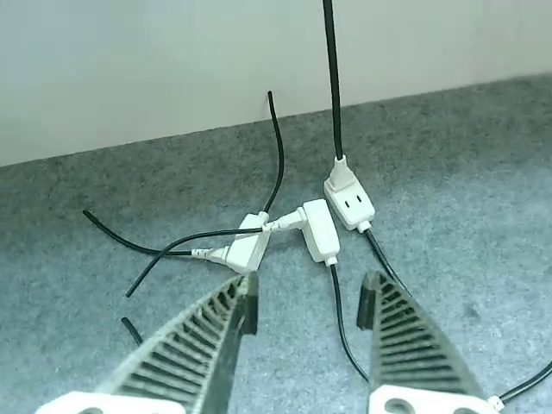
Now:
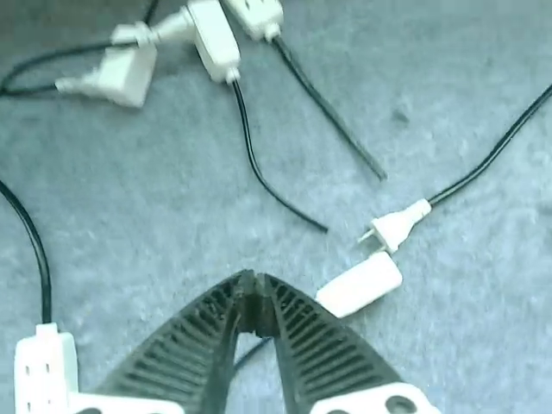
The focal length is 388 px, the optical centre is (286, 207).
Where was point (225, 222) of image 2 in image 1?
[315, 390]
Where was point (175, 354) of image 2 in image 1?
on the gripper
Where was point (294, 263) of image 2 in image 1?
out of view
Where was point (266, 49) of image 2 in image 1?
[358, 239]
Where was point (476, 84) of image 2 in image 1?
[540, 292]
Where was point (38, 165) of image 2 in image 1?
[165, 316]
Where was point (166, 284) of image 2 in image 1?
out of view
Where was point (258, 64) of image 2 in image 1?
[350, 251]
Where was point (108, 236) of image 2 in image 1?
hidden
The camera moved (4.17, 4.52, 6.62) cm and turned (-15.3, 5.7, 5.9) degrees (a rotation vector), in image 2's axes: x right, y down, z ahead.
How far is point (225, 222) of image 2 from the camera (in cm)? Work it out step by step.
In image 1: (315, 390)
Lens distortion: small
With the camera's turn undone = (315, 390) rotated by (15.3, -5.7, -5.9) degrees = (287, 273)
Parallax in x = 287 - 225 = 62 px
Pixels from centre = 287 - 286 = 1 px
Depth = (focal length * move right - pixels from centre * move ahead) / parallax = (388 * 4.17 - 1 * 6.62) / 62 = (1617.96 - 6.62) / 62 = 1611.34 / 62 = 26.0 cm
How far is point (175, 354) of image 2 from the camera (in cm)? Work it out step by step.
In image 1: it moves with the camera, so can't triangulate
Depth by eye ~ 8.9 cm
